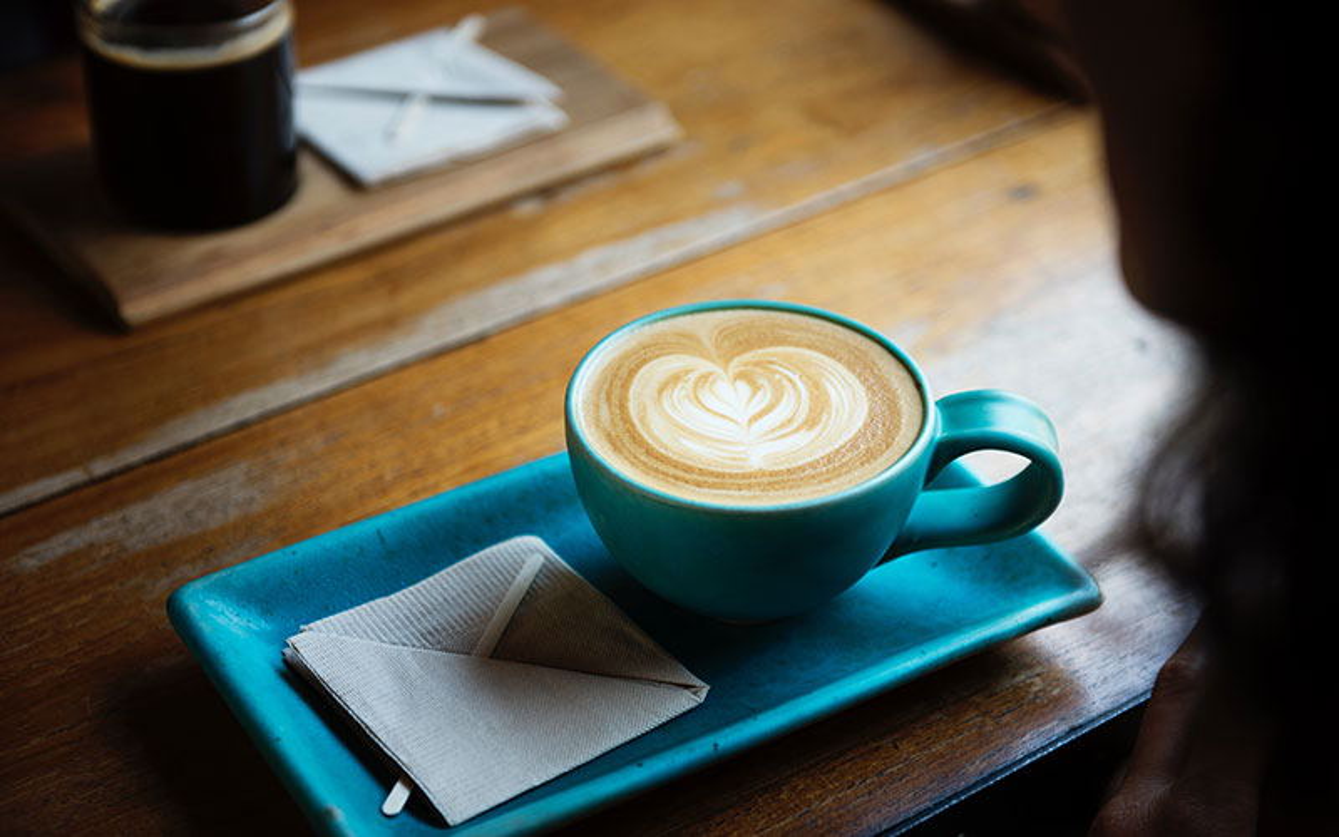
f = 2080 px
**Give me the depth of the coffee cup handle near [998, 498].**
558 millimetres

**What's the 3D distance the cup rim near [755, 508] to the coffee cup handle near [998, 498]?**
83 millimetres

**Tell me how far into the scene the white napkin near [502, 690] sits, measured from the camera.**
528 millimetres

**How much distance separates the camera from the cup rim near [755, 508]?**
510 millimetres

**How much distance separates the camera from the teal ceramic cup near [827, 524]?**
517 millimetres

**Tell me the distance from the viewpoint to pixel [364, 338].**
704 millimetres

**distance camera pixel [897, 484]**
525 millimetres

